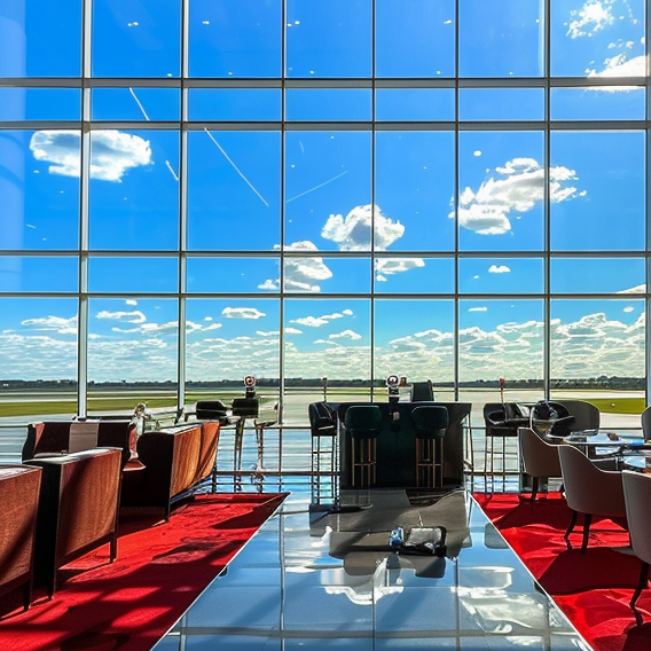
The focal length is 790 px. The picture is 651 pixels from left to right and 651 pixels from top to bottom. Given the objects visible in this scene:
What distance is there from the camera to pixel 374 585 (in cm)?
500

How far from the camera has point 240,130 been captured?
33.8ft

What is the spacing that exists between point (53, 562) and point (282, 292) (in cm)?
577

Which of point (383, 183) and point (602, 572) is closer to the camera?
point (602, 572)

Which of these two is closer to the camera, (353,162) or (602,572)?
(602,572)

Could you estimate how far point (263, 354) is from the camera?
10.4 metres

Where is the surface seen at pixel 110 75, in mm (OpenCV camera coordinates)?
(-2801, -3295, 10333)

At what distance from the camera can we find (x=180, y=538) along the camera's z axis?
6.56 metres

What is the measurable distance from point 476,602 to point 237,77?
7.73 metres

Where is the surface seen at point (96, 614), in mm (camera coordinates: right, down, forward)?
(-1233, 1562, 4591)

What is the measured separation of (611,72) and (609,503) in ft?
21.5

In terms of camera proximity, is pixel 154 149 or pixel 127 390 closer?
pixel 154 149

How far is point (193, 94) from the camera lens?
10.4 m

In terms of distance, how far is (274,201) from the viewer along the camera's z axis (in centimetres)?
1034

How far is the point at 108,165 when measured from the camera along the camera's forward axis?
10674mm

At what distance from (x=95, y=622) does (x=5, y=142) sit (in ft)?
26.0

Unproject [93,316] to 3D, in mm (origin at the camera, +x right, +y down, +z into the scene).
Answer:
(-2996, -142, 10579)

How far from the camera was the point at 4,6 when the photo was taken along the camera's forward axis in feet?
34.2

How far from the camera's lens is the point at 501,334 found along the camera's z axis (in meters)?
10.7

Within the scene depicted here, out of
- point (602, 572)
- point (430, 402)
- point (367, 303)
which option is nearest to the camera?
point (602, 572)

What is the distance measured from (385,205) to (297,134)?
1.50 m

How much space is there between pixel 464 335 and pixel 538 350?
1.06 meters

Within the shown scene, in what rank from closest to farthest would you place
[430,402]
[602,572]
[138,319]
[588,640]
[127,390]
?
[588,640] → [602,572] → [430,402] → [138,319] → [127,390]
